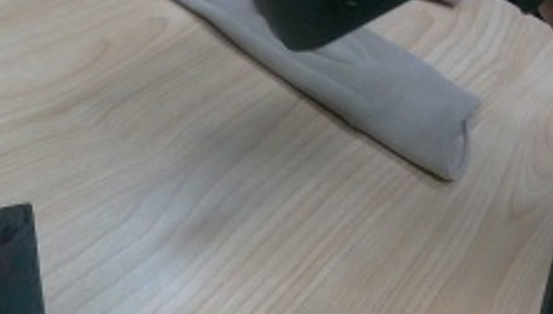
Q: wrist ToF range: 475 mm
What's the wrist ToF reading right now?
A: 475 mm
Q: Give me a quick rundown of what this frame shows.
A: A folded grey cloth lies on a light wood-grain table, with dark parts, likely the gripper, poking in at the edges.
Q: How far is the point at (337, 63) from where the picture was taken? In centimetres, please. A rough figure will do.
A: 32
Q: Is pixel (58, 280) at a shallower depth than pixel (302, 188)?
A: Yes
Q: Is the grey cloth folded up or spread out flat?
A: It's folded into a long, narrow strip.
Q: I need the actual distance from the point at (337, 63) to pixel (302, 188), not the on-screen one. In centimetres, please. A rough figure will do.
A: 9
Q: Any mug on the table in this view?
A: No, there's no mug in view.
